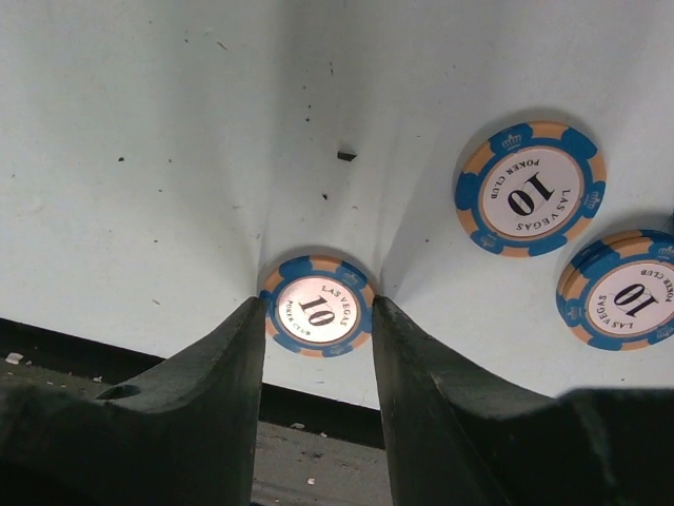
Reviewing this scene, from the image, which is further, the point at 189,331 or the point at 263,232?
the point at 189,331

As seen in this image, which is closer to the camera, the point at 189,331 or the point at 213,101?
the point at 213,101

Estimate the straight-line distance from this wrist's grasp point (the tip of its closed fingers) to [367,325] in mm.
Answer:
17

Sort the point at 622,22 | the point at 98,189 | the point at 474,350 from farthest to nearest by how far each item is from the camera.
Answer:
the point at 474,350 → the point at 98,189 → the point at 622,22

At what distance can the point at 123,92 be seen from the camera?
0.399ft

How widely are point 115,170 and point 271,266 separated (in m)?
0.06

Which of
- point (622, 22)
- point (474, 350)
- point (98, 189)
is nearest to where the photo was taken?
point (622, 22)

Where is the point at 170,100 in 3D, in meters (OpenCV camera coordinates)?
(-0.046, -0.042, 0.122)

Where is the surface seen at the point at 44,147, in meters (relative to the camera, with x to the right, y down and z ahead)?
(-0.086, -0.031, 0.130)

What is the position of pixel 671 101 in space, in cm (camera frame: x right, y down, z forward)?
(8.5, -3.8, 11.7)

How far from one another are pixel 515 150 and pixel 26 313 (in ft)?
0.57

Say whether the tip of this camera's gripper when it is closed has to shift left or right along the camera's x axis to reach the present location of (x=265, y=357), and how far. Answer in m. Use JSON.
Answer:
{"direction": "left", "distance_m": 0.020}

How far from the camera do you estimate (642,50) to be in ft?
0.37

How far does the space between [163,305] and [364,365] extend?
0.07 metres

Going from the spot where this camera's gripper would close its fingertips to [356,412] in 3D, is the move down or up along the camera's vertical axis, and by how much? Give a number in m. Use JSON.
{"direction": "down", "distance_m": 0.045}

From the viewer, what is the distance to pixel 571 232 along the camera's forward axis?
5.22 inches

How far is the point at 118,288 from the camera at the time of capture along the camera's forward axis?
15.3cm

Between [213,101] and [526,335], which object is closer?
[213,101]

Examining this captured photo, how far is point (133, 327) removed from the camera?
0.529ft

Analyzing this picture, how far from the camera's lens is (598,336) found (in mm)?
145

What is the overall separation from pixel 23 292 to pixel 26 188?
0.04 metres

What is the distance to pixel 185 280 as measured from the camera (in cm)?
15.0

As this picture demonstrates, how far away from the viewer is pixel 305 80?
118mm

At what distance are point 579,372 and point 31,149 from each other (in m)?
0.19

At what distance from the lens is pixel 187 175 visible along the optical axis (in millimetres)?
132

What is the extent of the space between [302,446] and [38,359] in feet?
0.36

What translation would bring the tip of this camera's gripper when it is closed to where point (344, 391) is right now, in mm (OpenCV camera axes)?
(9, 35, 22)
